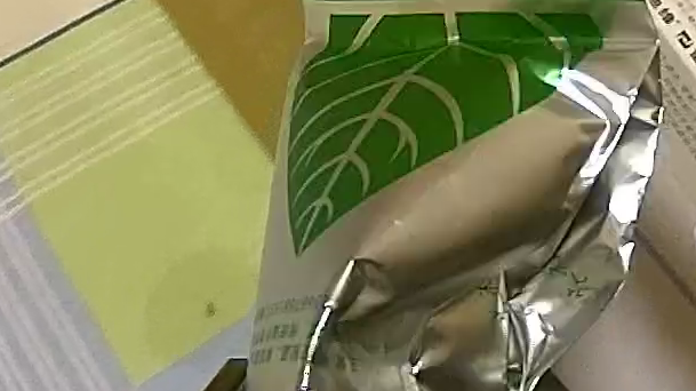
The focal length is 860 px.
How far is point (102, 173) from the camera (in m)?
0.363
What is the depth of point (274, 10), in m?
0.276
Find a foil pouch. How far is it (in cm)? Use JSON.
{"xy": [470, 126], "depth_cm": 13.3}
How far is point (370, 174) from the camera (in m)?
0.131
